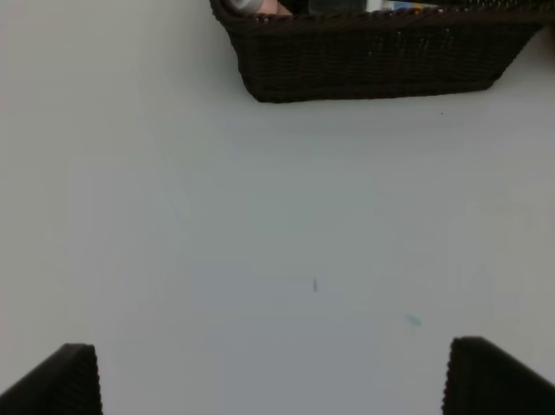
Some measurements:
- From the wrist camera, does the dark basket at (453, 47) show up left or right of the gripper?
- The answer is right.
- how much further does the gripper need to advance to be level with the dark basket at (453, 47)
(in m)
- 0.367m more.
